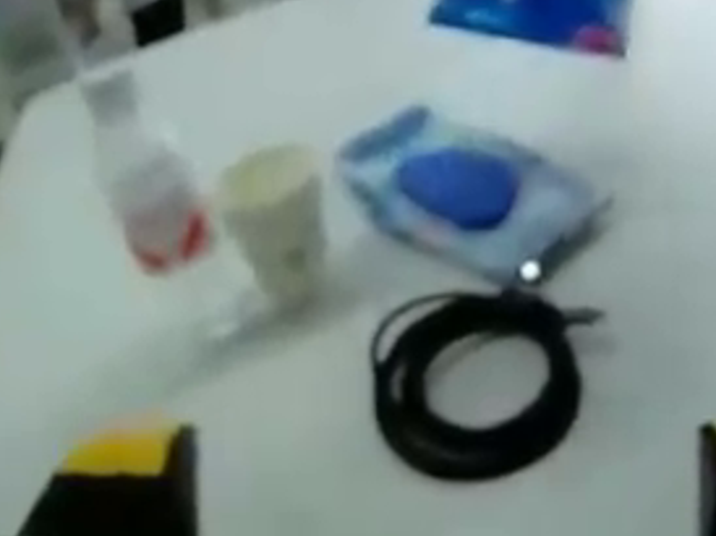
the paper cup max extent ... 99 millimetres
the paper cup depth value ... 307 millimetres
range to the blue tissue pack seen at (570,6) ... 345 millimetres
